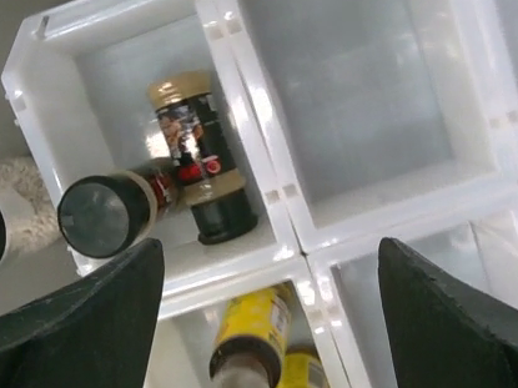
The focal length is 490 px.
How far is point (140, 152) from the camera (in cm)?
33.4
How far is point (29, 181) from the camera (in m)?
0.317
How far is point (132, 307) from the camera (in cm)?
11.6
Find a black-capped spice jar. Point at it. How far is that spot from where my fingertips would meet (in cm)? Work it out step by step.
Where the fingertips would meet: at (269, 251), depth ≈ 14.9 cm
Black-capped spice jar: at (209, 175), depth ≈ 29.5 cm
Ahead = object depth − fingertip depth = 29.5 − 14.9 = 14.6 cm
Right of the fingertips ≈ -4.0 cm
Down from the fingertips ≈ -2.6 cm
Distance = √(ahead² + right² + down²) = √(14.6² + (-4.0)² + (-2.6)²) = 15.4 cm
